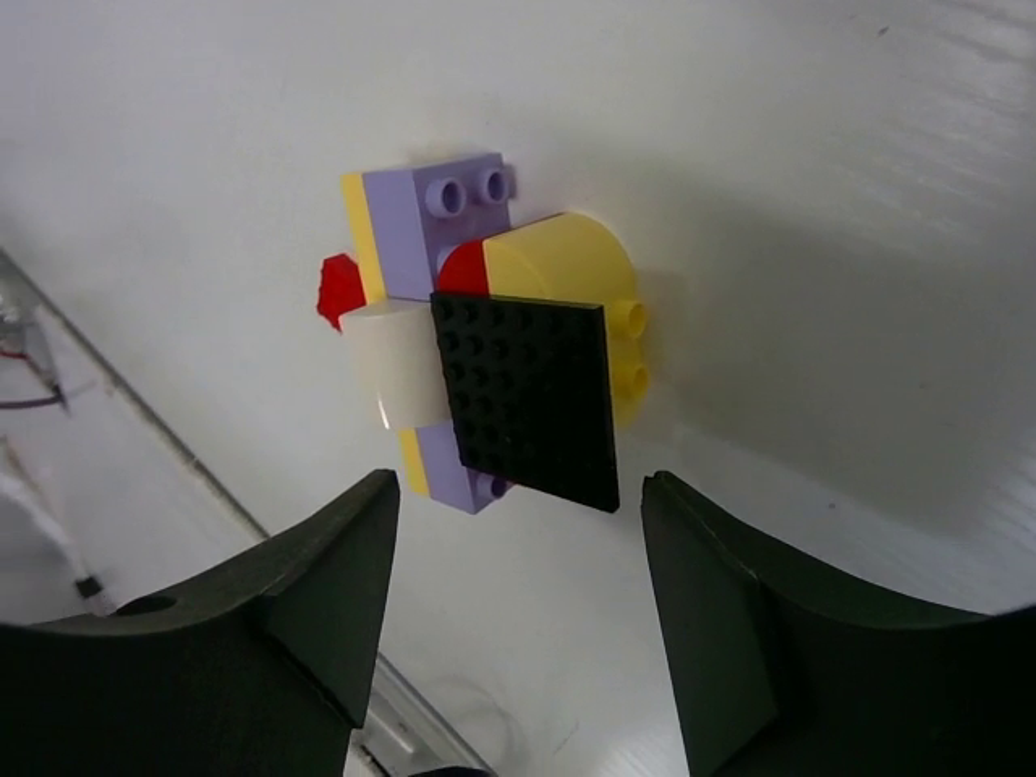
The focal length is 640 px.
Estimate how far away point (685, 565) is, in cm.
11.1
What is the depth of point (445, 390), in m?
0.159
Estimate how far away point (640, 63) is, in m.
0.134
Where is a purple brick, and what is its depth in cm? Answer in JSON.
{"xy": [429, 209], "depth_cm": 14.8}
